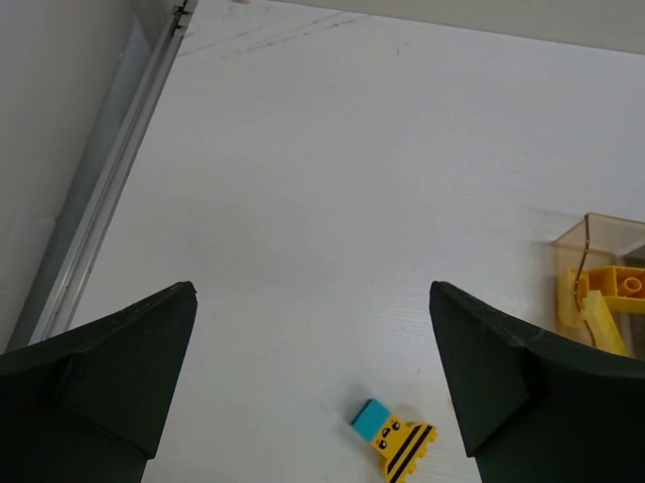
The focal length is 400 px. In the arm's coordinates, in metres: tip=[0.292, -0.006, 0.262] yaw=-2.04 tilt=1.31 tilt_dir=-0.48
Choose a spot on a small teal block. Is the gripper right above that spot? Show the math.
Small teal block: pixel (370, 418)
Going straight down, the gripper lands at: (309, 370)
Error right in the picture ≈ 0.053 m
Error up in the picture ≈ -0.044 m
Picture right, in the arm's axes = (cos(yaw), sin(yaw)) = (cos(-2.04), sin(-2.04)) = (-0.452, -0.892)
Picture up, in the arm's axes = (-sin(yaw), cos(yaw)) = (0.892, -0.452)
Move = error right · picture right + error up · picture up = 0.053 · (-0.452, -0.892) + (-0.044) · (0.892, -0.452) = (-0.063, -0.027) m
Goal = tip + move = (0.292, -0.006) + (-0.063, -0.027) = (0.229, -0.033) m
Length of the move = √((-0.063)² + (-0.027)²) = 0.069 m
Lined up (within 0.02 m)? 0.069 ≥ 0.02, so no
